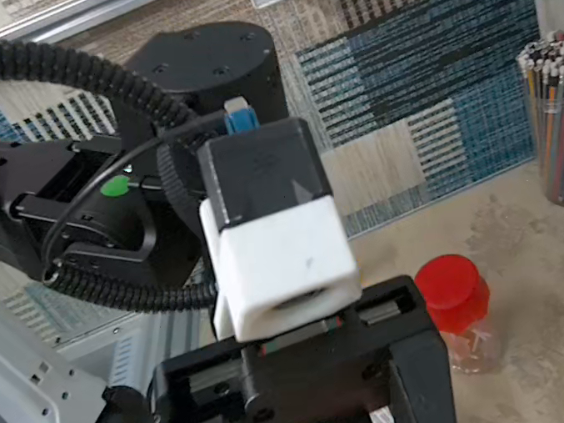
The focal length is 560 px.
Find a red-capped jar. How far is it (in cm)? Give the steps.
Pixel: (452, 285)
Edges: (439, 257), (488, 369)
Span in pixels = √((488 - 439)² + (369 - 257)²) = 122 px
Actual span ≈ 11.8 cm
Depth = focal length · actual span / span in pixels = 560 · 11.8 / 122 = 54.2 cm
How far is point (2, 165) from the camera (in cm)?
31.1
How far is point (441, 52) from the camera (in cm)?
76.6
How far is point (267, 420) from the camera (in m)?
0.19
